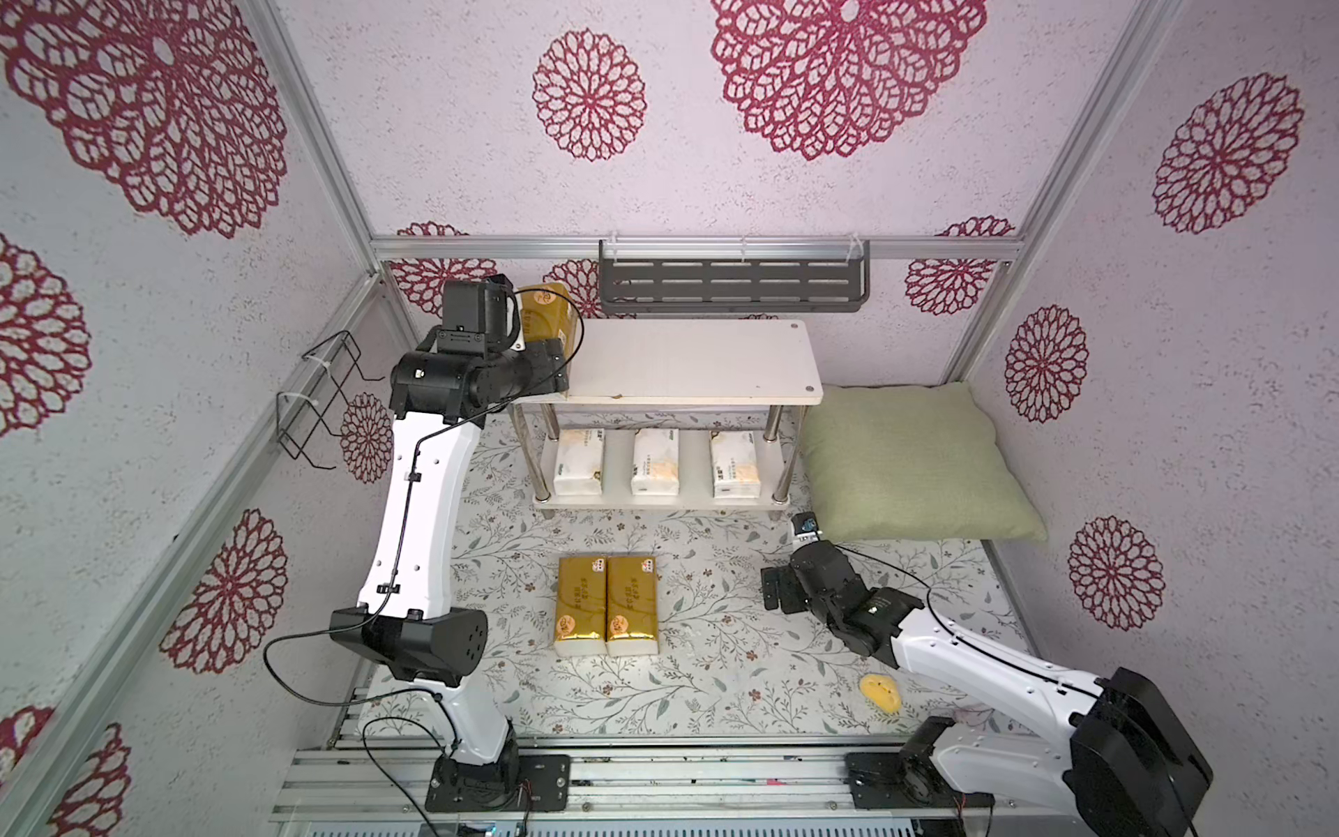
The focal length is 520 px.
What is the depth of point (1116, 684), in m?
0.444
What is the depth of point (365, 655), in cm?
46.4
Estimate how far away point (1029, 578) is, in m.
0.977
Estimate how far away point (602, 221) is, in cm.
93.0
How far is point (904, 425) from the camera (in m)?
1.034
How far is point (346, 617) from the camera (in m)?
0.437
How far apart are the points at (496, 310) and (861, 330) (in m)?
0.849
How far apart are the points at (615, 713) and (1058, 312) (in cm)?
101.2
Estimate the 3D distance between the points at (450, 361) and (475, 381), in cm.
3.1
